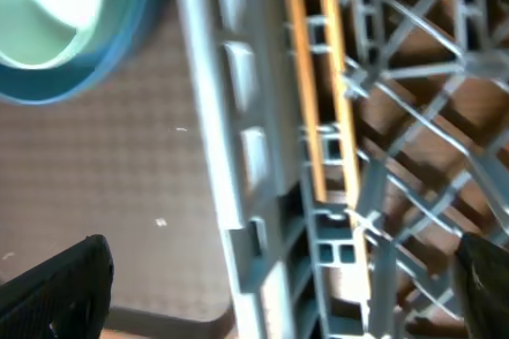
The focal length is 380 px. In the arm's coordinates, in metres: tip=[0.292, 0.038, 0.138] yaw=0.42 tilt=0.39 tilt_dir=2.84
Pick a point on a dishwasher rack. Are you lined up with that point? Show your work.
Dishwasher rack: at (204, 85)
Going straight down, the gripper lands at: (343, 155)
Offset right in the picture ≈ -0.045 m
Offset up in the picture ≈ 0.042 m
Picture right, in the arm's axes = (cos(yaw), sin(yaw)) = (cos(0.42), sin(0.42)) = (0.913, 0.408)
Picture up, in the arm's axes = (-sin(yaw), cos(yaw)) = (-0.408, 0.913)
Move = offset right × picture right + offset up × picture up = -0.045 × (0.913, 0.408) + 0.042 × (-0.408, 0.913) = (-0.058, 0.020) m
Goal = tip + move = (0.292, 0.038) + (-0.058, 0.020) = (0.234, 0.058) m
Distance to move = √((-0.058)² + 0.020²) = 0.061 m
Lined up (within 0.02 m)? 0.061 ≥ 0.02, so no
